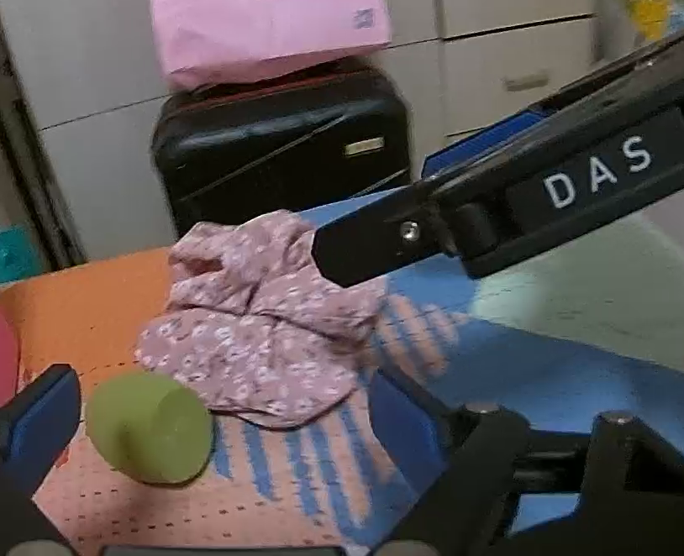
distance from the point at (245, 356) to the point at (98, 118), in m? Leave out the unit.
0.825
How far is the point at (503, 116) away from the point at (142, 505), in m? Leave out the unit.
1.088
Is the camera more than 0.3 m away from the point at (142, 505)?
No.
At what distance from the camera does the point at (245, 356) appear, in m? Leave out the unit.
0.245
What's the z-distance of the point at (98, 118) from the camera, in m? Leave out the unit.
0.934
